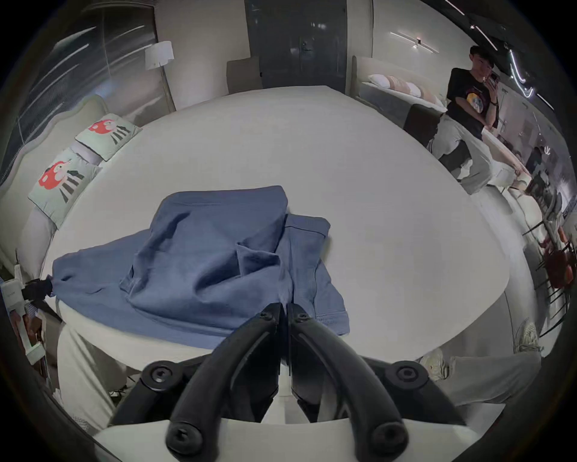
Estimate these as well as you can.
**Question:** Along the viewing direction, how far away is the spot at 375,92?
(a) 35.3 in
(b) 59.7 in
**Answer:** (b)

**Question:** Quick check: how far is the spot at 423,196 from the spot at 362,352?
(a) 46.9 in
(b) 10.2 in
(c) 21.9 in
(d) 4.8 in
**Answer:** (b)

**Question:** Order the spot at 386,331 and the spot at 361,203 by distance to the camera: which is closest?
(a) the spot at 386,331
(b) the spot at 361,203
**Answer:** (a)

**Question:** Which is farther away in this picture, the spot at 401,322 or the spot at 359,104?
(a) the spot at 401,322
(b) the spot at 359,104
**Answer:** (b)

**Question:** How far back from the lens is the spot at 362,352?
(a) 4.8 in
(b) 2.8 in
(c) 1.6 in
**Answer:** (a)

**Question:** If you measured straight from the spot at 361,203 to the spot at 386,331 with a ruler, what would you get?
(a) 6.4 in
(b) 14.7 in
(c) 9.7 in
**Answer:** (a)

